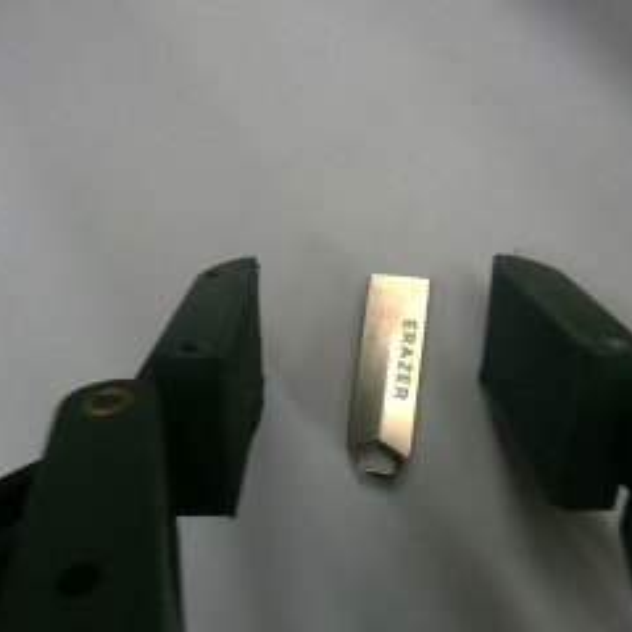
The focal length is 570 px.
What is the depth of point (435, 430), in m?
0.10
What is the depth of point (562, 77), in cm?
11.9
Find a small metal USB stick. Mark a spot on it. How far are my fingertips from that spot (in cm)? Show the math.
Where the fingertips would meet: at (378, 359), depth ≈ 11.2 cm
Small metal USB stick: at (388, 380), depth ≈ 10.7 cm
Ahead = object depth − fingertip depth = 10.7 − 11.2 = -0.5 cm
Right of the fingertips ≈ 0.2 cm
Down from the fingertips ≈ 0.4 cm
Straight-line distance = √(ahead² + right² + down²) = √((-0.5)² + 0.2² + 0.4²) = 0.7 cm
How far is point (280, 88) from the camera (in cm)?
13.2
